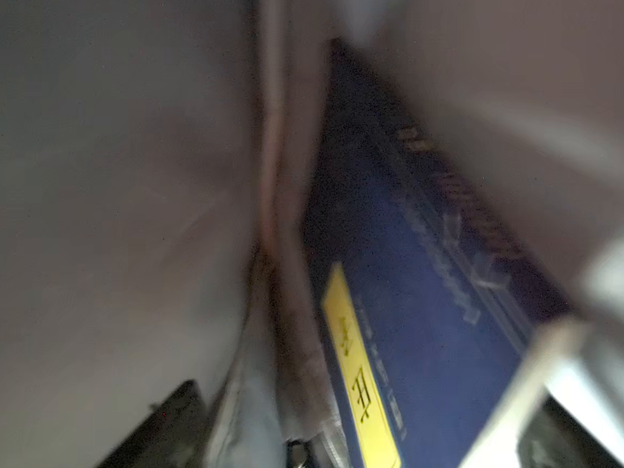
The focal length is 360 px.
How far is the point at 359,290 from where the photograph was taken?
13.2 centimetres

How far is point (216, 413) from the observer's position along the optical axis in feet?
0.70

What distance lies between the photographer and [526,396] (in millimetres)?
78

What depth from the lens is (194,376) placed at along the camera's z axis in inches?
8.05

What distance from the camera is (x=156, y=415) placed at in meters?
0.09

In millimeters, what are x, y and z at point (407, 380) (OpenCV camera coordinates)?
(28, 39, 107)

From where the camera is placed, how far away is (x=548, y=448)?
77 millimetres

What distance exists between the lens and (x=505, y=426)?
0.266 feet

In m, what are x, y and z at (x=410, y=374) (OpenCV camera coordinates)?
(0.029, 0.037, 0.106)

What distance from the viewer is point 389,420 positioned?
114 mm

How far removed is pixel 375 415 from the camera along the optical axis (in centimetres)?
12.0
